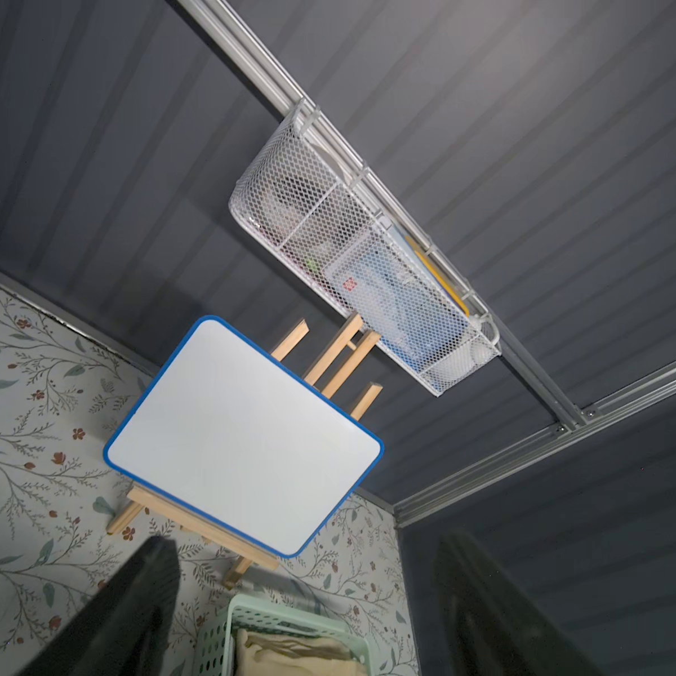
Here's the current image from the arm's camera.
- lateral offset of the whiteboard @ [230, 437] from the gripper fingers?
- 3.5 in to the left
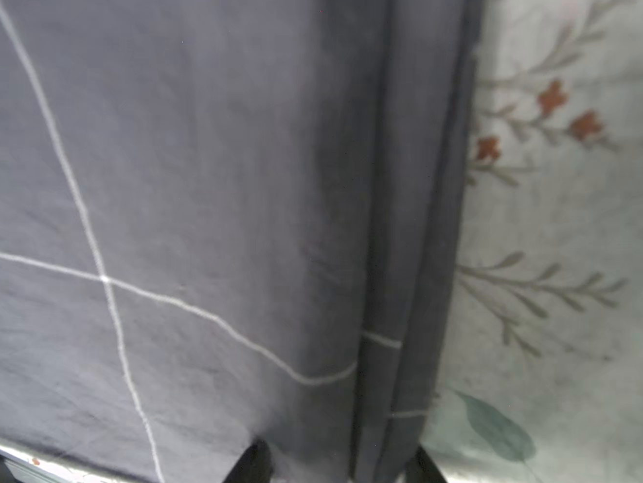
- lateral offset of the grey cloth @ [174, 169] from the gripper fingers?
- 1.2 in to the left
